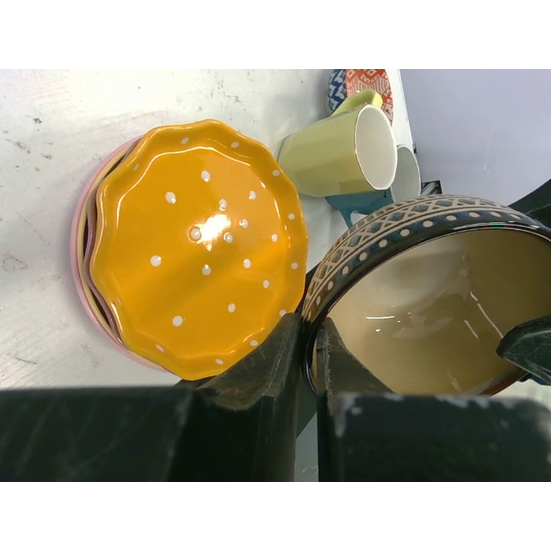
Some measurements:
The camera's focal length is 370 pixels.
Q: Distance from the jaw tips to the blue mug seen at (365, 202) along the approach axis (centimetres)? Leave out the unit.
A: 27.2
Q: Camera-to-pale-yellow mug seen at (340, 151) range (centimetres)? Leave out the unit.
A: 34.8
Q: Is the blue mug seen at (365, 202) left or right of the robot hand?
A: right
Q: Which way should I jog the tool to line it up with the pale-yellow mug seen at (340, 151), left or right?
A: right
